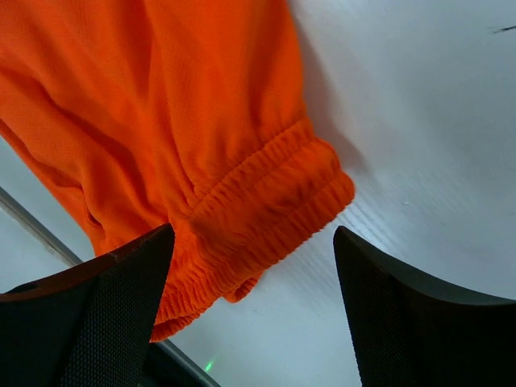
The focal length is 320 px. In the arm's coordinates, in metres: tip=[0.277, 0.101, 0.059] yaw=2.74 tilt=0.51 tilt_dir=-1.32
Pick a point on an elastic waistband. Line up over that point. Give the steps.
Elastic waistband: at (267, 206)
Going straight down, the gripper lands at: (252, 231)
Error right in the picture ≈ 0.006 m
Error up in the picture ≈ 0.014 m
Picture right, in the arm's axes = (cos(yaw), sin(yaw)) = (cos(2.74), sin(2.74)) = (-0.920, 0.391)
Picture up, in the arm's axes = (-sin(yaw), cos(yaw)) = (-0.391, -0.920)
Move = error right · picture right + error up · picture up = 0.006 · (-0.920, 0.391) + 0.014 · (-0.391, -0.920) = (-0.011, -0.011) m
Target = tip + move = (0.277, 0.101) + (-0.011, -0.011) = (0.266, 0.090) m
Length of the move = √((-0.011)² + (-0.011)²) = 0.016 m
Lined up already (within 0.02 m)? 0.016 < 0.02, so yes
